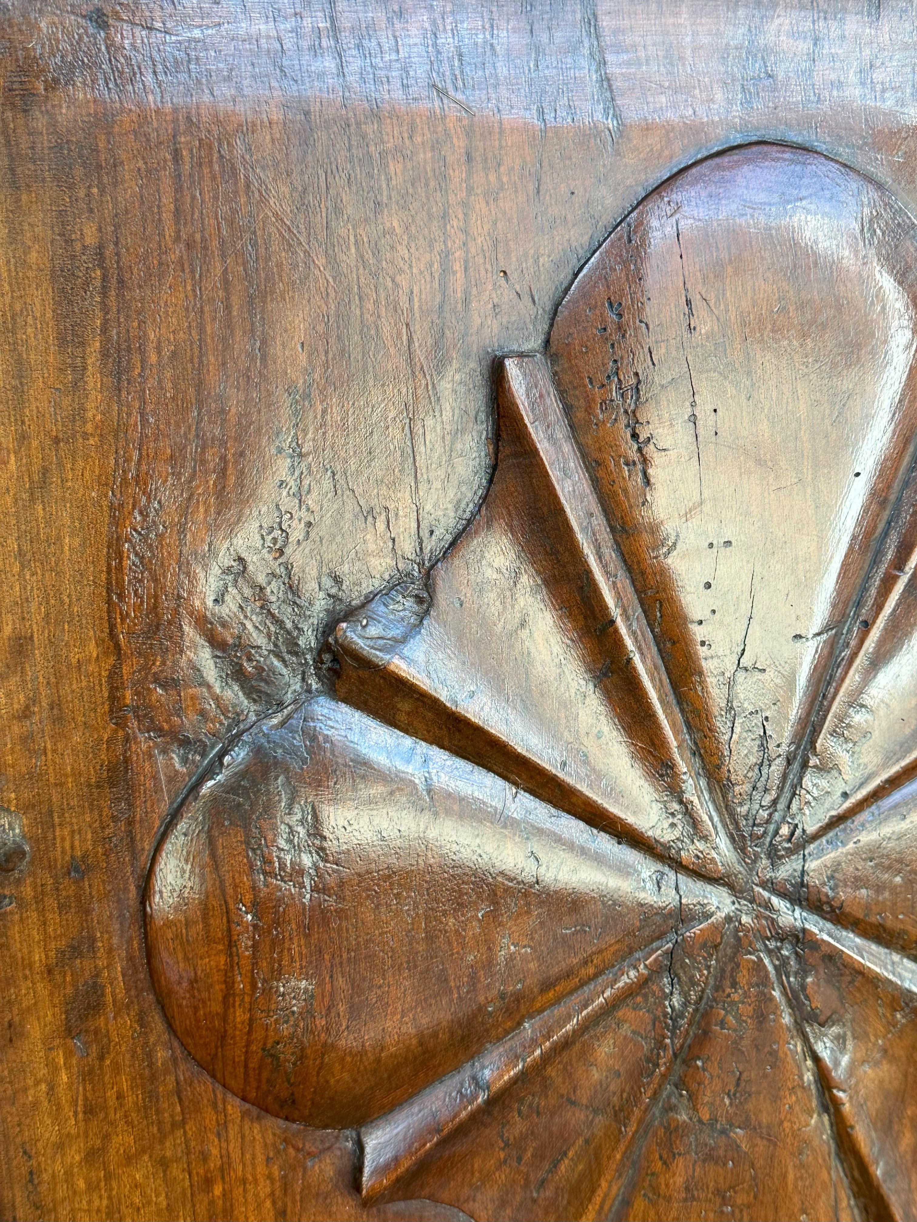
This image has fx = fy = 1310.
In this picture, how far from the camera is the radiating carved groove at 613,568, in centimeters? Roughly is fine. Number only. 27
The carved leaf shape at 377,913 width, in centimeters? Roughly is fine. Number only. 8
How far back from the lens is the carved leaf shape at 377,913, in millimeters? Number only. 258
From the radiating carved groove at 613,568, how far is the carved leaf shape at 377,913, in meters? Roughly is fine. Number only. 0.08
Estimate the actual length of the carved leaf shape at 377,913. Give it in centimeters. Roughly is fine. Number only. 11
